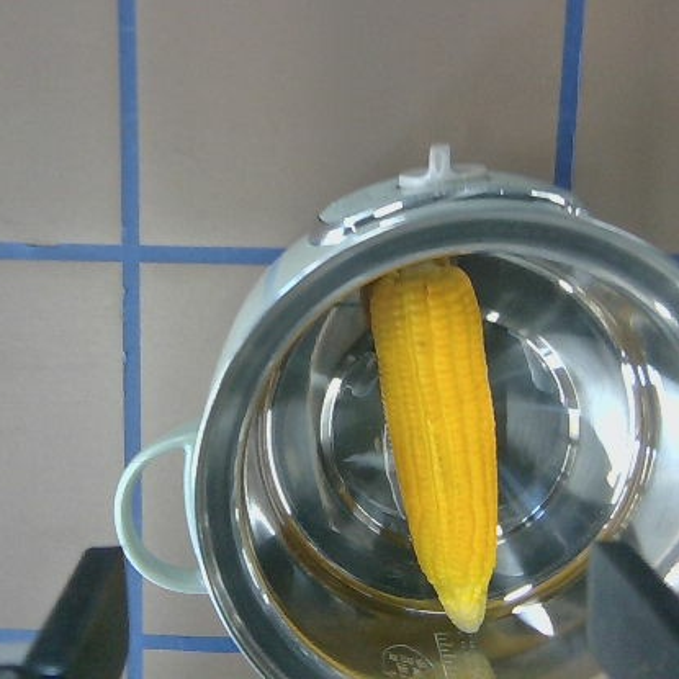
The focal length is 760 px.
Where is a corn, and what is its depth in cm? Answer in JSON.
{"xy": [424, 306], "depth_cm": 32.9}
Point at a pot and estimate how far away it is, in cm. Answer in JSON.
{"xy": [642, 437], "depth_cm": 37.0}
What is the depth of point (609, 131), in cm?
40.6
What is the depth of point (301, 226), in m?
0.418
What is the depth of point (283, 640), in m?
0.318
